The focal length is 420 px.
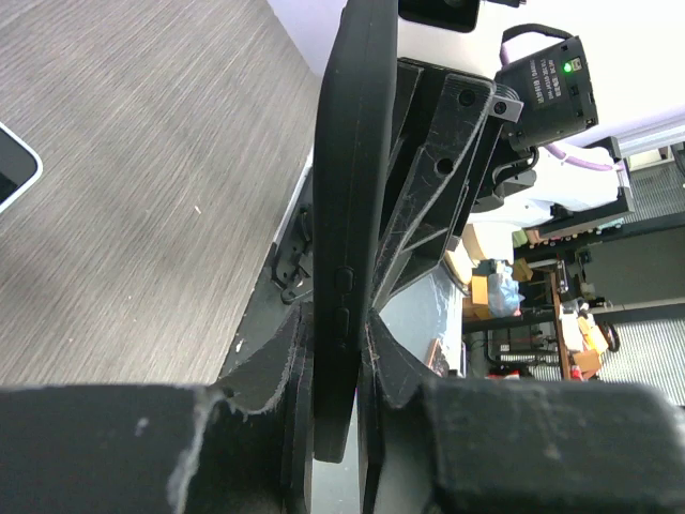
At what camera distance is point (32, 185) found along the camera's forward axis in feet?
0.933

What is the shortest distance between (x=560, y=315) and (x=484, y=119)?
292.6 centimetres

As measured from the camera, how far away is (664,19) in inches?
21.41

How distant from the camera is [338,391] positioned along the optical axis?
0.107 metres

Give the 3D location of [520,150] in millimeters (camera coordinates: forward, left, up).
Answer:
(295, -125, 77)

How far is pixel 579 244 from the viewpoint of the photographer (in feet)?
14.513

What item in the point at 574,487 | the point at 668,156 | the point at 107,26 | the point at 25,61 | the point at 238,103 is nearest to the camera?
the point at 574,487

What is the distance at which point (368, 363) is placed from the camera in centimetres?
9.0

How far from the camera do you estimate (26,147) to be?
0.902ft

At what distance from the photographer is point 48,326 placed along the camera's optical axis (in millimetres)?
275

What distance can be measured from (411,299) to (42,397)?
2.483ft

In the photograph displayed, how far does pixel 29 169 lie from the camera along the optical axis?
0.274 meters

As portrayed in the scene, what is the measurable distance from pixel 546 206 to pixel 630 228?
4.560m

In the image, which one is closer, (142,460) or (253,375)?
(142,460)

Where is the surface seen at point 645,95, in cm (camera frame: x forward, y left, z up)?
(63.1, -45.9, 24.8)

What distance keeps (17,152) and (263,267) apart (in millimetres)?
242

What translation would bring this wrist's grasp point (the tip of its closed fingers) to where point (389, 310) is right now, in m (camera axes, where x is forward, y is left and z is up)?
(0.540, -0.078, -0.065)

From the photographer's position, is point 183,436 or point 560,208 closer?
point 183,436

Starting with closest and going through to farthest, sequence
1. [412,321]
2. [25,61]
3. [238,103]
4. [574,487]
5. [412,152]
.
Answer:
1. [574,487]
2. [412,152]
3. [25,61]
4. [238,103]
5. [412,321]

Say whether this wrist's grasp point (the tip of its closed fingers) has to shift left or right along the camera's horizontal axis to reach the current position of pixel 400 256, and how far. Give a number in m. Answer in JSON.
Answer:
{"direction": "right", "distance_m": 0.032}

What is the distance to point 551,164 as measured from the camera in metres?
0.394

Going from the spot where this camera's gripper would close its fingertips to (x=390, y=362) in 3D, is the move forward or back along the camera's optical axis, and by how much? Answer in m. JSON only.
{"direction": "back", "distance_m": 0.061}

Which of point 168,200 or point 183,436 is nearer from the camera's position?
point 183,436

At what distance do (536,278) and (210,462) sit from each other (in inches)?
186.03

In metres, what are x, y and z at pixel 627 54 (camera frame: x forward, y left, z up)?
(0.581, -0.397, 0.287)

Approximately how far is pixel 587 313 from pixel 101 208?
126.57 inches

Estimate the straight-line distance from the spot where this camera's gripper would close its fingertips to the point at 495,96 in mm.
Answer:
134
